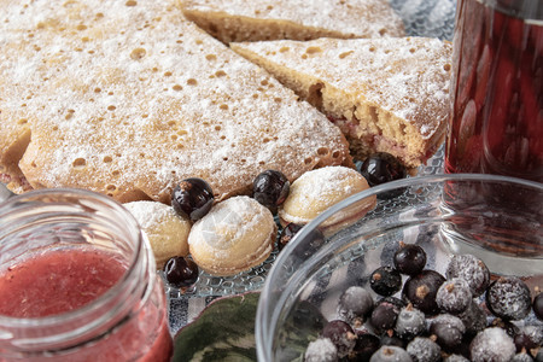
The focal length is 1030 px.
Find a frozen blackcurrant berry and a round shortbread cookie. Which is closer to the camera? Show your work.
Frozen blackcurrant berry: at (508, 298), depth ~ 33.1 cm
Round shortbread cookie: at (325, 196), depth ~ 37.8 cm
Depths: 33.1 < 37.8
Closer to the camera: frozen blackcurrant berry
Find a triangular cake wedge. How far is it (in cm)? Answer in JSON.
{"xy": [368, 88], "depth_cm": 41.9}
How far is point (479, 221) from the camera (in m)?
0.366
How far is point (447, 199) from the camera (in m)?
0.364
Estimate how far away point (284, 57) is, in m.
0.446
